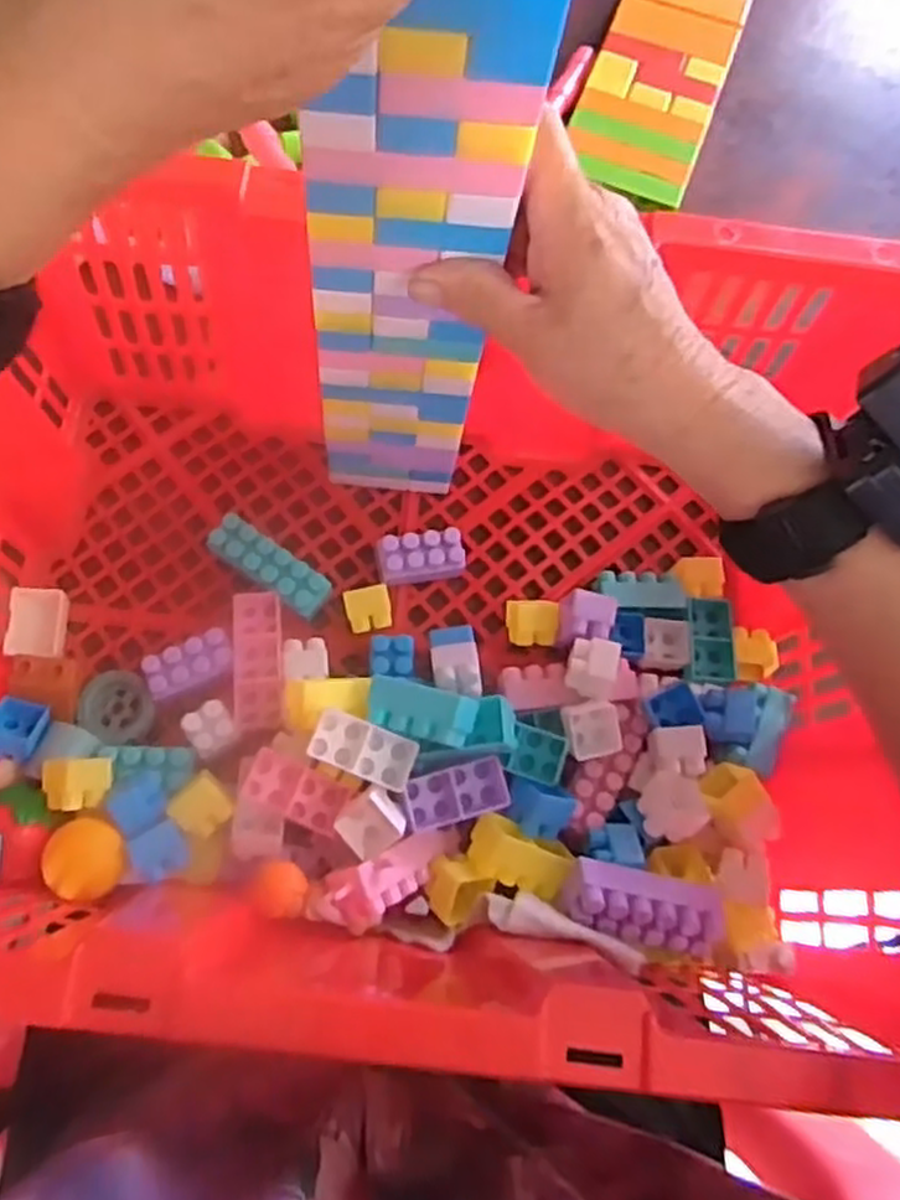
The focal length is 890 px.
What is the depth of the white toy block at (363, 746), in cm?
41.4
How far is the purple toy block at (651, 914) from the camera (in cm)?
40.9
